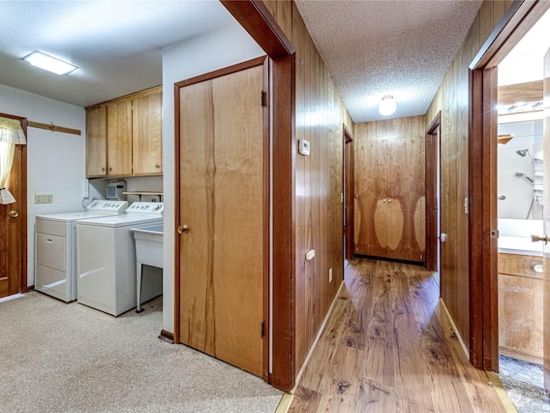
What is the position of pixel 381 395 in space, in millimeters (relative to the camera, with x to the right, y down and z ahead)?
(599, 1070, 1439)

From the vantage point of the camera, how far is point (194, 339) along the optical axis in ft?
5.93

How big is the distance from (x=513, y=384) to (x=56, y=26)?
3.74 meters

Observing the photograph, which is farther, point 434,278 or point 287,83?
point 434,278

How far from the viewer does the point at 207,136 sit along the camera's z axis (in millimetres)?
1701

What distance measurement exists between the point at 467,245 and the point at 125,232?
9.10 ft

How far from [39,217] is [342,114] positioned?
3.75m

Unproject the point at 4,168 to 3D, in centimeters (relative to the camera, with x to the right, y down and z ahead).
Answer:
(-293, -41, 264)

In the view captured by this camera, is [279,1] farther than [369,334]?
No

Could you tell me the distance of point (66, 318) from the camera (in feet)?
7.36

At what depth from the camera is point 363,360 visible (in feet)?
5.70

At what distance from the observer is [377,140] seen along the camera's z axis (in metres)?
4.11

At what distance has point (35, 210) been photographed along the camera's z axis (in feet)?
9.53

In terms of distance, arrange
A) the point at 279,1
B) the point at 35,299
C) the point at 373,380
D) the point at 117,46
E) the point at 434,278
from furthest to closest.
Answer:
the point at 434,278
the point at 35,299
the point at 117,46
the point at 373,380
the point at 279,1

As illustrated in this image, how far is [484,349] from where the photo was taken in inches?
64.2

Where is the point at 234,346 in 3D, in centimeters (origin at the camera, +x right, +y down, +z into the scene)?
(-27, 92, 164)

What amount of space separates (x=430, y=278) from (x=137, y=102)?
13.9 feet

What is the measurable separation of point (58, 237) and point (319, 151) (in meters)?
2.83

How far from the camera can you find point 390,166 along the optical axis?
404cm

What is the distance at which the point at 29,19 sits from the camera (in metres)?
1.64

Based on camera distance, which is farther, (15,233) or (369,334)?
(15,233)

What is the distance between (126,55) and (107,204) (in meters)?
1.92

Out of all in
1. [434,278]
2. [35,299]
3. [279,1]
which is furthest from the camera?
[434,278]
